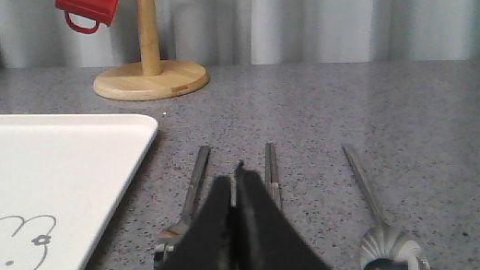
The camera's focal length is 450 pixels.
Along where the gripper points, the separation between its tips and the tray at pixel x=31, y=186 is 0.205 m.
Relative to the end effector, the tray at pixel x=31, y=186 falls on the left.
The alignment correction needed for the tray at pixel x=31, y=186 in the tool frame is 0.157 m to the left and 0.129 m down.
